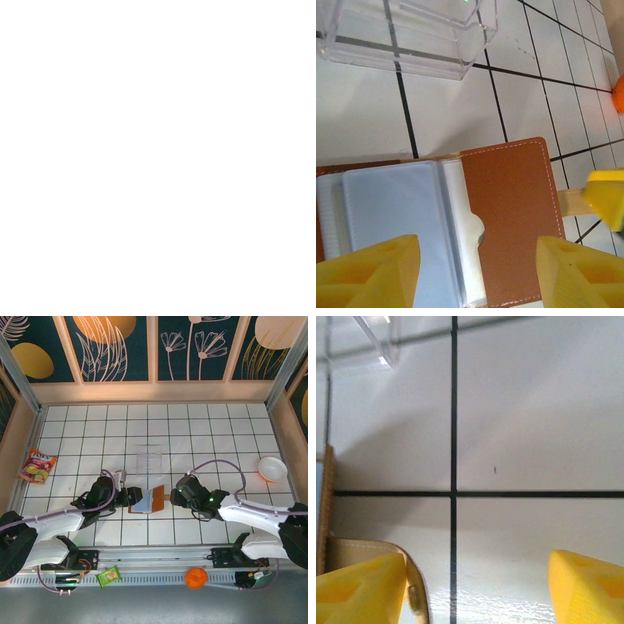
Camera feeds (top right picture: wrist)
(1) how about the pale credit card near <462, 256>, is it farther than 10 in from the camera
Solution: No
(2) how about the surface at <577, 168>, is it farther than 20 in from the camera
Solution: No
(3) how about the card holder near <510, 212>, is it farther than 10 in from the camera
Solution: No
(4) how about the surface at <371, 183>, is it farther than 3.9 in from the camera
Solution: Yes
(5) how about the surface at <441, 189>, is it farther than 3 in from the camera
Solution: Yes
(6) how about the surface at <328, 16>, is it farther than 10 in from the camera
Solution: No
